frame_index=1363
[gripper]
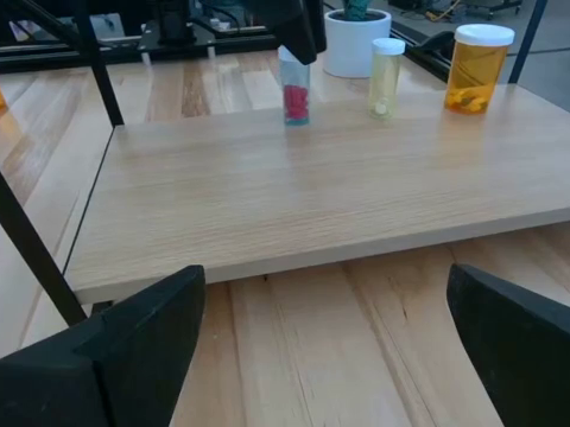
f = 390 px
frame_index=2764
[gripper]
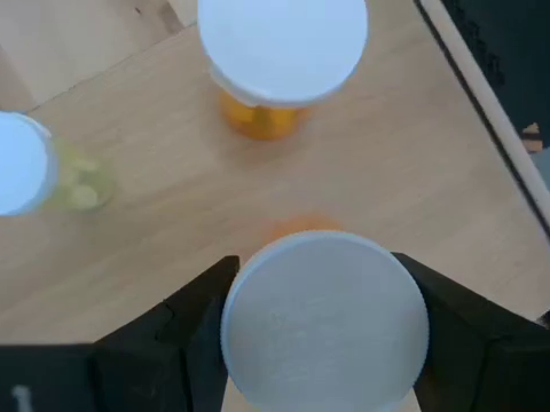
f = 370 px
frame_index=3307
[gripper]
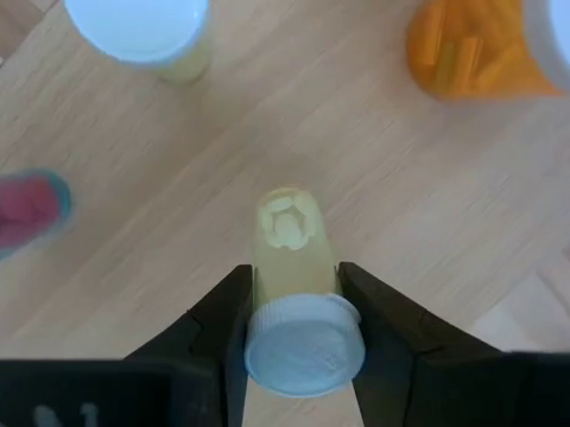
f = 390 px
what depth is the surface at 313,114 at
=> The surface at 313,114 sits about 0.144 meters away.
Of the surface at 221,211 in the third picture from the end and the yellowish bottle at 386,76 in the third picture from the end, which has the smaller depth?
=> The surface at 221,211 in the third picture from the end is the nearer one.
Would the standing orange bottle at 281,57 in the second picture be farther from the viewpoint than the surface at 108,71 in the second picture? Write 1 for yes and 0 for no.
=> 0
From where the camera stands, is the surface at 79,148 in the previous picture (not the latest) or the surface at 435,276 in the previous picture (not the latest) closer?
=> I'd say the surface at 435,276 in the previous picture (not the latest).
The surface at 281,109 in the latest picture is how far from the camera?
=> The camera is 0.142 meters from the surface at 281,109 in the latest picture.
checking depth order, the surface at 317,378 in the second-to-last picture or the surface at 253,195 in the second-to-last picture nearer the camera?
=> The surface at 317,378 in the second-to-last picture, I think.
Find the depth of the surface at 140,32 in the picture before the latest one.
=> Roughly 0.211 meters from the viewpoint.
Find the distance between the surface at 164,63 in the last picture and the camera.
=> Somewhere near 0.077 meters.
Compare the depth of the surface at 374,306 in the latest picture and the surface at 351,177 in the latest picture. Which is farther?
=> Farther: the surface at 351,177 in the latest picture
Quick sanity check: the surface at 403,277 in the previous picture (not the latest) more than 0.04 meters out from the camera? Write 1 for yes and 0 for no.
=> 1
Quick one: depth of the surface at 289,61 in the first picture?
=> It's 0.314 meters away.
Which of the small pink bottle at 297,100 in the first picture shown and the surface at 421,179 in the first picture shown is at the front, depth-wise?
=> Pretty sure it's the surface at 421,179 in the first picture shown.
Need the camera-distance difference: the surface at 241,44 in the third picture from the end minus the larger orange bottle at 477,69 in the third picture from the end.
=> Depth difference is 0.350 meters.
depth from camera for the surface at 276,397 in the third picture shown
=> 0.170 meters.
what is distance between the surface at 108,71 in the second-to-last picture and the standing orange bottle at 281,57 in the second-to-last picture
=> Estimated: 0.098 meters.
